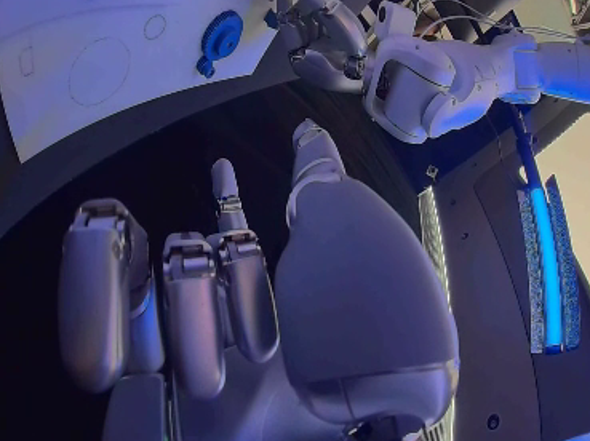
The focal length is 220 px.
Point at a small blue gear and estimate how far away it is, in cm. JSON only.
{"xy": [223, 35], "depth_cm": 22.5}
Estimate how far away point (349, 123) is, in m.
1.765
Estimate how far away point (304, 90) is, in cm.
143.3
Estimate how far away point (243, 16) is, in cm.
24.6
